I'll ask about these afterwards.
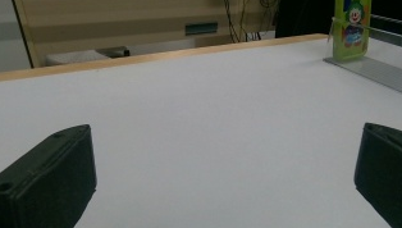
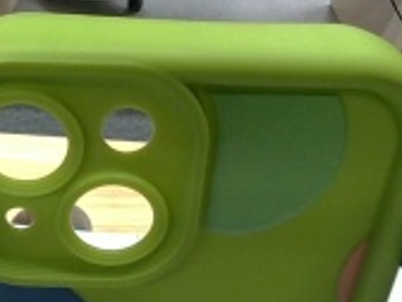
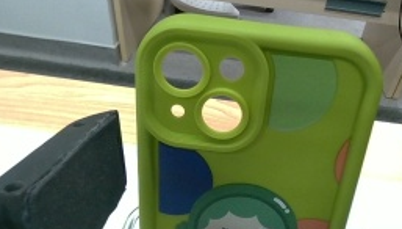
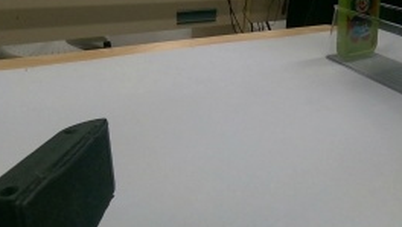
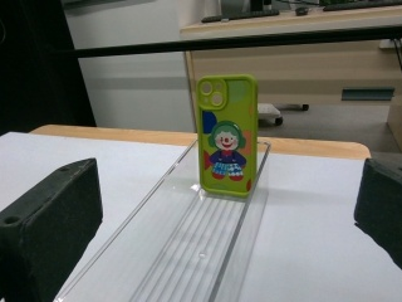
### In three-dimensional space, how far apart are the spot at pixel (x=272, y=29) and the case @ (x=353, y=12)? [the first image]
~146.6 cm

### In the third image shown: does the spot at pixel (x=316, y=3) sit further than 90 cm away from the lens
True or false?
True.

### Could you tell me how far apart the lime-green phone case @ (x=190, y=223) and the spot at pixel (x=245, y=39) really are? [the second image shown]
It comes to 2.9 cm.

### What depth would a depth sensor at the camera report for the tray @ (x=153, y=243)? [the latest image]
The depth is 28.2 cm.

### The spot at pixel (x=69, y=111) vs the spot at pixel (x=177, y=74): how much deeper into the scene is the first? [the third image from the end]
Around 22.0 cm, I think.

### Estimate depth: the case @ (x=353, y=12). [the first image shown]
Estimated at 46.2 cm.

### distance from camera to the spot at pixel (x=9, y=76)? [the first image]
42.5 cm.

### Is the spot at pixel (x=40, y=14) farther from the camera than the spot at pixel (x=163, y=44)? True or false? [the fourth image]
True.

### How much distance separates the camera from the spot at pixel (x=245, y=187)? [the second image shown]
Looks like 8.1 cm.

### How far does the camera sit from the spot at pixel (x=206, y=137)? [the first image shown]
Roughly 27.6 cm from the viewpoint.

